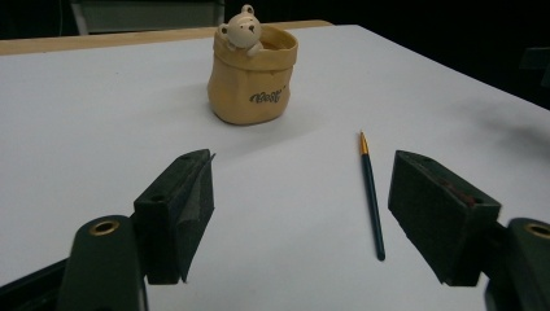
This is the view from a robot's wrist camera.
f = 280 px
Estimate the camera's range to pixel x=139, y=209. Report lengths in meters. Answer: 0.066 m
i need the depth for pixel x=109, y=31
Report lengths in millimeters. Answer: 1454 mm
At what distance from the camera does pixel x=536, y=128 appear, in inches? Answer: 15.4 in
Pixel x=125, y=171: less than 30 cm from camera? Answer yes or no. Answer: yes
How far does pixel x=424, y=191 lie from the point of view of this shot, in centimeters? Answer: 8.2 cm
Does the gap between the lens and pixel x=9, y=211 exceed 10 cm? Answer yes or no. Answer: yes
